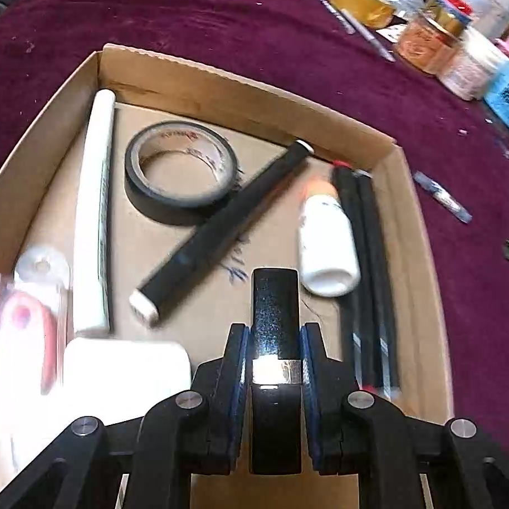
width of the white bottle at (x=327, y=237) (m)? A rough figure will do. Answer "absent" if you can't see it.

0.03 m.

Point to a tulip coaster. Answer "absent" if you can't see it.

absent

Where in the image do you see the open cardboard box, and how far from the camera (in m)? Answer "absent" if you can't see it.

(x=246, y=86), 0.18 m

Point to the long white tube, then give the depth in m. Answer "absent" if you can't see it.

(x=97, y=211), 0.13 m

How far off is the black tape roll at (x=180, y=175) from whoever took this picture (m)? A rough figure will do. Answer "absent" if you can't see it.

0.17 m.

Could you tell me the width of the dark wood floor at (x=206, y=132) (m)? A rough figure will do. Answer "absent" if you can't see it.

absent

